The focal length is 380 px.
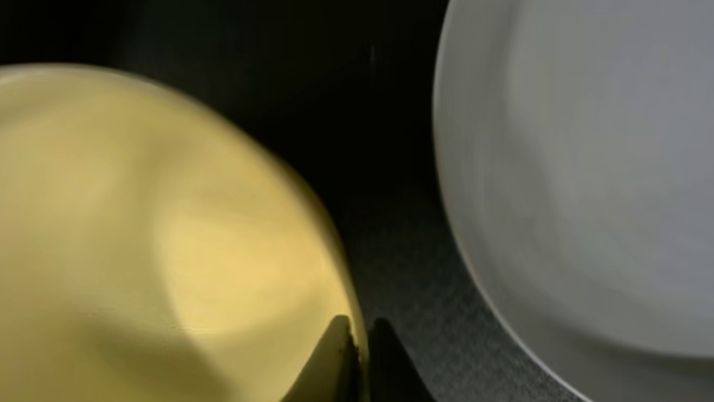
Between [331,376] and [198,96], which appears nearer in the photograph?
[331,376]

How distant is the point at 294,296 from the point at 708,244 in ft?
0.42

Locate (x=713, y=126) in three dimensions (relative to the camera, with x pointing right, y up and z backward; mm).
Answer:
(104, 22, -111)

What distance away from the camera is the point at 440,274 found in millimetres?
126

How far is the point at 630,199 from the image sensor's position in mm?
116

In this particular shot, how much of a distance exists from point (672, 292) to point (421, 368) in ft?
0.27

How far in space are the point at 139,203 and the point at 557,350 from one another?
0.14 m

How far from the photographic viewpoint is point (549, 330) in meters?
0.11

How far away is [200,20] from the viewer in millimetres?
122

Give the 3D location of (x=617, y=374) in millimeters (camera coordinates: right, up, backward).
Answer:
(77, -51, -113)

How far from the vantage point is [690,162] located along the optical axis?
4.44 inches

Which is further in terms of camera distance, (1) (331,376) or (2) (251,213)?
(2) (251,213)

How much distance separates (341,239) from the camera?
5.03 inches

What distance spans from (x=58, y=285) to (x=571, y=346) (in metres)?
0.16

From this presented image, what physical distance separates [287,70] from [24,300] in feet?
0.36

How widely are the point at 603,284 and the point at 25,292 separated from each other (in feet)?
0.60

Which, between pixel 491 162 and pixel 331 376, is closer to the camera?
pixel 331 376

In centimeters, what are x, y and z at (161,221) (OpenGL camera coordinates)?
(-6.5, -0.7, -12.6)

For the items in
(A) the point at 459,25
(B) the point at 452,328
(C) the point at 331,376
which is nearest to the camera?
(C) the point at 331,376

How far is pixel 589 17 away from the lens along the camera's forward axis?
0.360 ft

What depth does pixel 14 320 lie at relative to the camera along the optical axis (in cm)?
11.9

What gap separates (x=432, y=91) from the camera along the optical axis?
0.391 ft

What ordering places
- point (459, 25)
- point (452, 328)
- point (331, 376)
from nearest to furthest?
point (331, 376)
point (459, 25)
point (452, 328)
